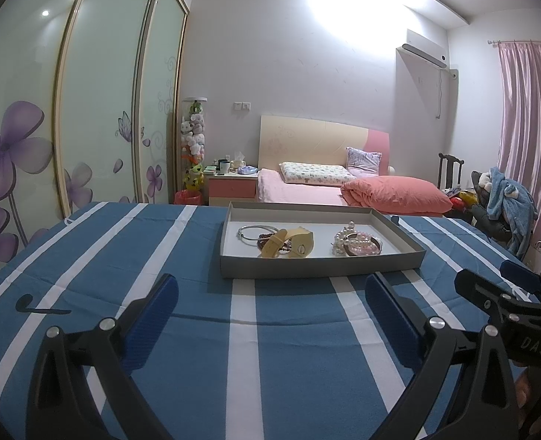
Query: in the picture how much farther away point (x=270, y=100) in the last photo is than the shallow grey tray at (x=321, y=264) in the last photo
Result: Approximately 178 cm.
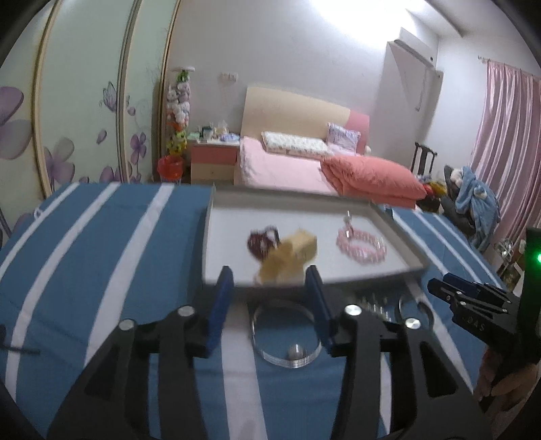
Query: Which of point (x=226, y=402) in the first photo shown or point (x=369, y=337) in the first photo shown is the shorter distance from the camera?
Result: Point (x=226, y=402) in the first photo shown.
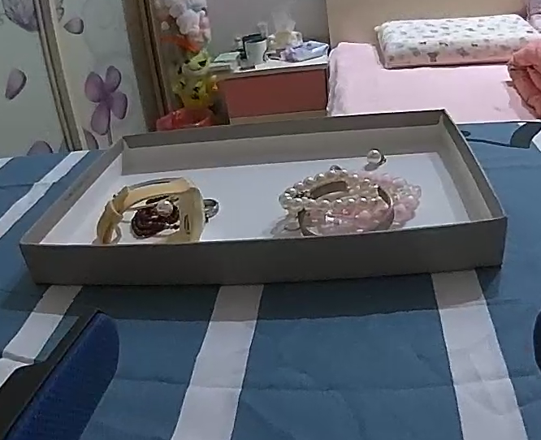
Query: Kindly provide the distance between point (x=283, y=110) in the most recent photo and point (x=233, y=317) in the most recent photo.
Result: Approximately 186 cm.
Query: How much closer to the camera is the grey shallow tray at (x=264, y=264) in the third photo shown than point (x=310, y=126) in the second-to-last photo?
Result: 174 cm.
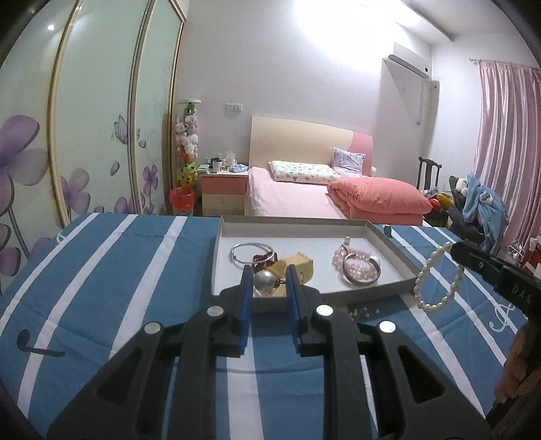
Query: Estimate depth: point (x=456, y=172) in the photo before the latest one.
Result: Approximately 39 cm.
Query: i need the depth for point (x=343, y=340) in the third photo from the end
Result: Approximately 6 cm.
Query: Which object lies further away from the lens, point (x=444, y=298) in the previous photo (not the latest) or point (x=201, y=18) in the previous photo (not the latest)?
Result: Point (x=201, y=18) in the previous photo (not the latest).
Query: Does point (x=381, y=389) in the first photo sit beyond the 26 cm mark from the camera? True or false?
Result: False.
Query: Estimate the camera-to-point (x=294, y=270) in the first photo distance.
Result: Approximately 29 cm.
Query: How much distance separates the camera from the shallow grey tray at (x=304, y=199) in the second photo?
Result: Approximately 38 cm.
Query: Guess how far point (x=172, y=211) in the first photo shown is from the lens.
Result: Approximately 47 cm.
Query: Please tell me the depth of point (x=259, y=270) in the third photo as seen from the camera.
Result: Approximately 30 cm.
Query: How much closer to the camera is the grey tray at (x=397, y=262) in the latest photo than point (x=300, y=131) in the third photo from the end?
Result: 173 cm.
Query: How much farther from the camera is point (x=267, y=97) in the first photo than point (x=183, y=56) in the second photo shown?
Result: 60 cm.
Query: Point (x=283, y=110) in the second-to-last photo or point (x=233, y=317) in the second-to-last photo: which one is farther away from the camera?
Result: Point (x=283, y=110) in the second-to-last photo.
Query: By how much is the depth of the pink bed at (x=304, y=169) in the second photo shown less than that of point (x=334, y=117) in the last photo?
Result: 57 cm.
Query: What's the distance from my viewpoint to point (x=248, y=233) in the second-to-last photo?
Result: Approximately 36 cm.
